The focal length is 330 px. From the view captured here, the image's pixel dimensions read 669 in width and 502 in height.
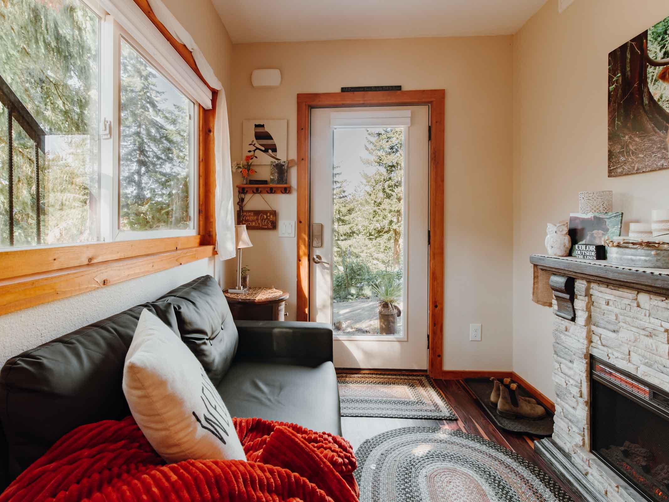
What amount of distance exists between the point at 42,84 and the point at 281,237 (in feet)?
5.73

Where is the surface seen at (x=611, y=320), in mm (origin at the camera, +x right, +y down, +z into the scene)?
(1186, 297, 1412)

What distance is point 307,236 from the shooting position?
2.66m

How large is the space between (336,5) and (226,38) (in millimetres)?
890

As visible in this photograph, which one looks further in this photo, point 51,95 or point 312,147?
point 312,147

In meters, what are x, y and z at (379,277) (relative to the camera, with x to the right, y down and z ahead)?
(0.37, 0.21, 2.70)

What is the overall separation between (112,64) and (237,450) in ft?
4.93

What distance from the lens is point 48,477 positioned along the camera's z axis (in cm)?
60

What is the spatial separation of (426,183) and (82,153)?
2.18 m

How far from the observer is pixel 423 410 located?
212cm

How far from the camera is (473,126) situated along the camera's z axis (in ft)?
8.43

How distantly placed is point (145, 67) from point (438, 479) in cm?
238

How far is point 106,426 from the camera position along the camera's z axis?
74 cm

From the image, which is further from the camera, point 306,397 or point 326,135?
point 326,135

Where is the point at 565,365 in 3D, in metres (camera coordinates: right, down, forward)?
(1.15, 0.57, 1.65)

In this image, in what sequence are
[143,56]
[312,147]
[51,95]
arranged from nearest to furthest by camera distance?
[51,95] < [143,56] < [312,147]

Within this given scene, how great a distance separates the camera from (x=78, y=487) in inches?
22.5

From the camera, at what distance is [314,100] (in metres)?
2.62

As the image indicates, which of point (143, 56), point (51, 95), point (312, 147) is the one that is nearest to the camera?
point (51, 95)

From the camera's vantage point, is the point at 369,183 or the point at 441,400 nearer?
the point at 441,400

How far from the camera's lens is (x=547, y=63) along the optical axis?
7.12 ft

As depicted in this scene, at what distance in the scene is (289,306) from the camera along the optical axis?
2688mm

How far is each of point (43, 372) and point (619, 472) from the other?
2.08 meters
